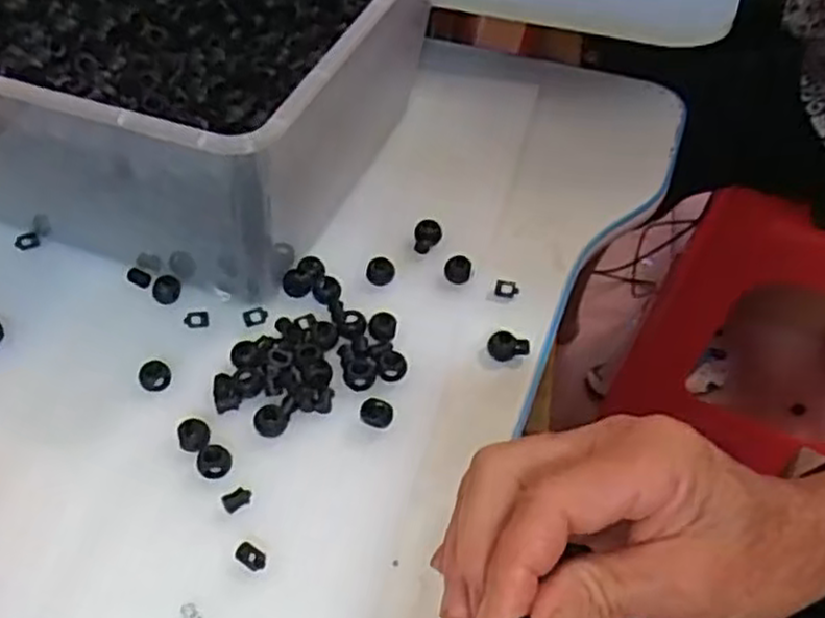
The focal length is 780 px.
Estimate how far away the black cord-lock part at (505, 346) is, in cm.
46.9
